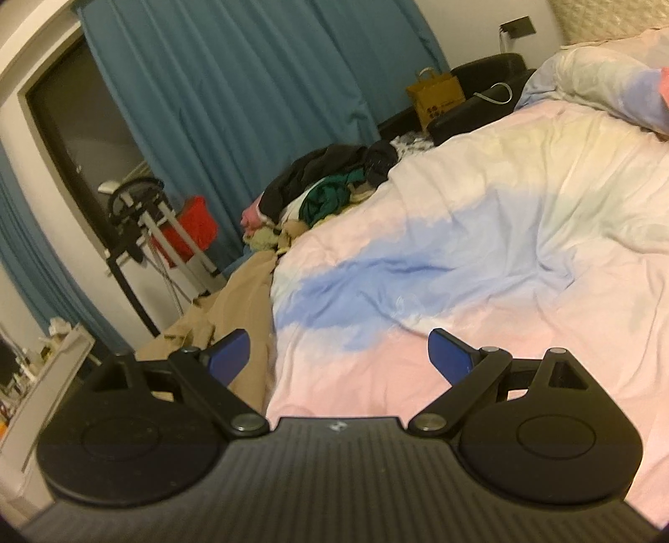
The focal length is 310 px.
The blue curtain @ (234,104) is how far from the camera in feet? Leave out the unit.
4.5
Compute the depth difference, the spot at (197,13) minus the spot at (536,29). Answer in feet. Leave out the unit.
0.8
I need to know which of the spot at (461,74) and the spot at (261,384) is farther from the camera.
spot at (461,74)
